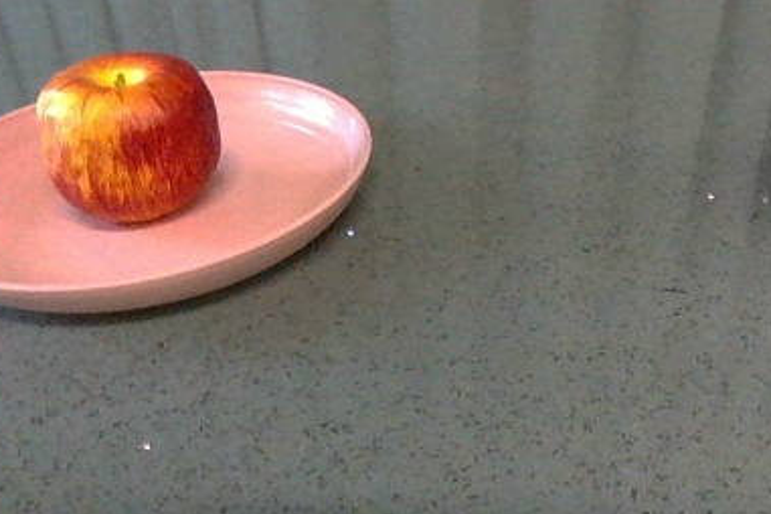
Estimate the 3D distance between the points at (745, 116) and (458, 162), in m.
0.17
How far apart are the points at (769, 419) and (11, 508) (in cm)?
23.5
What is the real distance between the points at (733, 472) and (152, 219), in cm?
25.1
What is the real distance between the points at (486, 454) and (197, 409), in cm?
9.8
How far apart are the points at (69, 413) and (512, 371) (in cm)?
14.9
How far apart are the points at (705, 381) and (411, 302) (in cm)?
11.5
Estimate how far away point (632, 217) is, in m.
0.36
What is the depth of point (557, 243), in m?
0.35
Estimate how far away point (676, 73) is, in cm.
50.9
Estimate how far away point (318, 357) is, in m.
0.28
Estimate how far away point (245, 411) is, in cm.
26.3
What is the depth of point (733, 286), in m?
0.32
